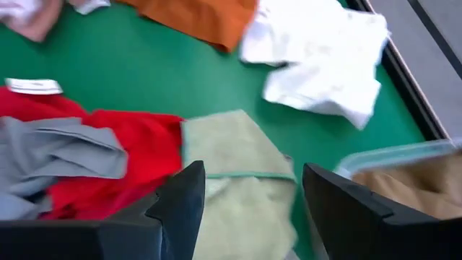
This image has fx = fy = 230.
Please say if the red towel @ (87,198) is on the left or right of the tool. left
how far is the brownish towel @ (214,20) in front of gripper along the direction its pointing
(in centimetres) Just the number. 31.4
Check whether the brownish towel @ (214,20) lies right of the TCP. no
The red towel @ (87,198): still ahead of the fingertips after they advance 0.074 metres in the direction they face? yes
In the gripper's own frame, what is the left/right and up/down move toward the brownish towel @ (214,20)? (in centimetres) left 4.1, up 9.0
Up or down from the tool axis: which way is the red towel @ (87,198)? down
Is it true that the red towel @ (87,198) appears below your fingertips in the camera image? yes
